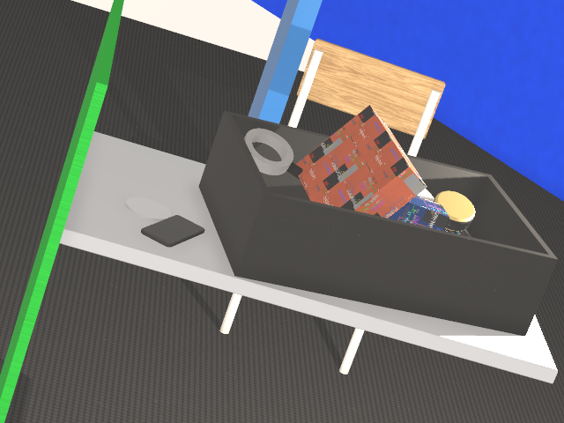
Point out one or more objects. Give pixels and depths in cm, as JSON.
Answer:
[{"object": "box", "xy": [361, 168], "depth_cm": 321.7}]

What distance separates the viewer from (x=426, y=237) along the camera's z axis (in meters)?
3.13

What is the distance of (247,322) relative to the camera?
5221 millimetres

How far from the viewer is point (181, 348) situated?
4911mm

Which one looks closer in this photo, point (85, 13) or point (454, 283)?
point (454, 283)

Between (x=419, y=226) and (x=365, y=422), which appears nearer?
(x=419, y=226)

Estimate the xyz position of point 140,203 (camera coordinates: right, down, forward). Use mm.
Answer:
(-271, -16, 3245)

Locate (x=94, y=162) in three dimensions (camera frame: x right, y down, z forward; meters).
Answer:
(-0.372, -0.097, 3.372)

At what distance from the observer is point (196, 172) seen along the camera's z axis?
11.508 ft

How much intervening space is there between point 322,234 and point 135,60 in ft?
14.09

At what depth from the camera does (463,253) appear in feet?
10.39

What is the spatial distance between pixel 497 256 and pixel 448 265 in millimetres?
97

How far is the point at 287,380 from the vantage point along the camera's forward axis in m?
4.95

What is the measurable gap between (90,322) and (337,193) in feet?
5.97

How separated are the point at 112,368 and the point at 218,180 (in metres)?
1.47

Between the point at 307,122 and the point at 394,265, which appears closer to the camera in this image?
the point at 394,265

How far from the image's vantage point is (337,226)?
3.09 m

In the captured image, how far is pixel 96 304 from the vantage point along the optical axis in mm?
4992
